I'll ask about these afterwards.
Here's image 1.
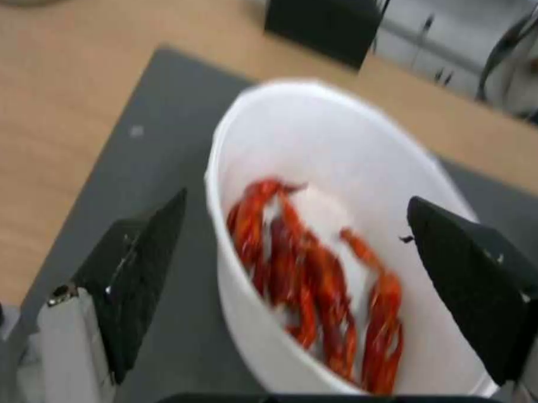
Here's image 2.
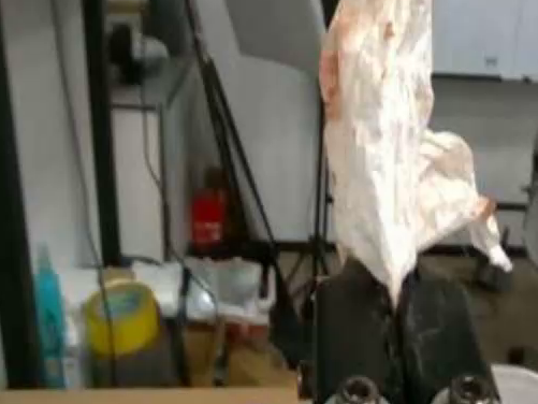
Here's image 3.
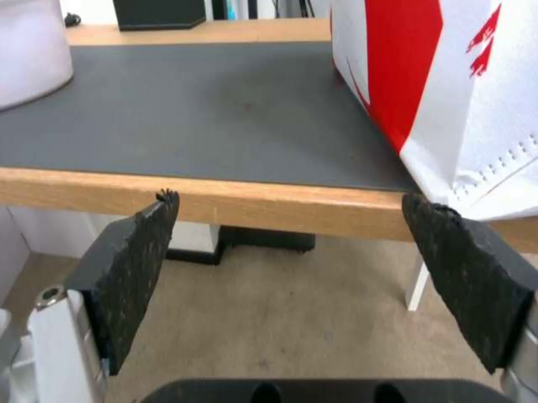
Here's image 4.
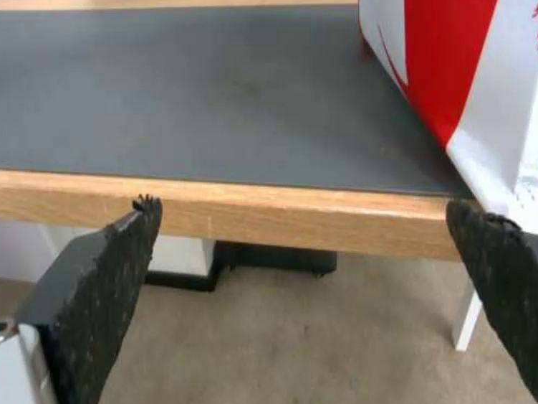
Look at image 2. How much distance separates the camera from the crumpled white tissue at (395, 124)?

That's 12 centimetres.

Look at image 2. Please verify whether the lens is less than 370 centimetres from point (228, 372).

Yes

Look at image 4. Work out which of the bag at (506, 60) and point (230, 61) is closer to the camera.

I'd say the bag at (506, 60).

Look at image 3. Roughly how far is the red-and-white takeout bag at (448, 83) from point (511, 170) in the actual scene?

My estimate is 6 centimetres.

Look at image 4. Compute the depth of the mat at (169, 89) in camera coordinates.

33 centimetres.

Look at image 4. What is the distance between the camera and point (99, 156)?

26 centimetres from the camera.

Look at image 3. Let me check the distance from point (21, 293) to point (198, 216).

~142 centimetres

